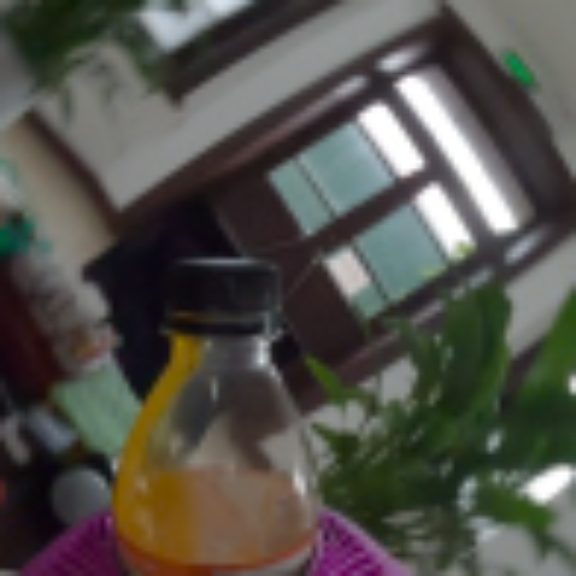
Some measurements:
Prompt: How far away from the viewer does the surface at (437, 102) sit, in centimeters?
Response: 322.7cm

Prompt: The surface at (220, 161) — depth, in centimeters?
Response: 306.2cm

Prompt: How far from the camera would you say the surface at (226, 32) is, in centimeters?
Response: 293.5cm

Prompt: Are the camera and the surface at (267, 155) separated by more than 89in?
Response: yes

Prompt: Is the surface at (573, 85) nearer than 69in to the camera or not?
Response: no

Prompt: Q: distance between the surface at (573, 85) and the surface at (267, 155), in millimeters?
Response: 2071mm

